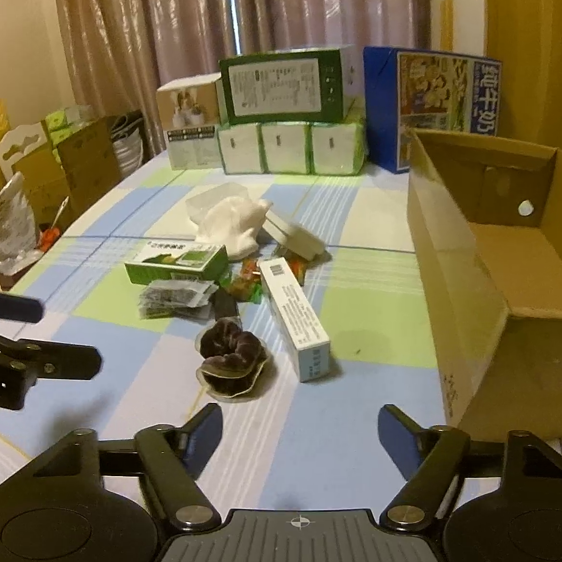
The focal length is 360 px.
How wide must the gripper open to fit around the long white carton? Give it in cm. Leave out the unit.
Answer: 3.1
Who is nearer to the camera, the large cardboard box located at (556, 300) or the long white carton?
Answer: long white carton
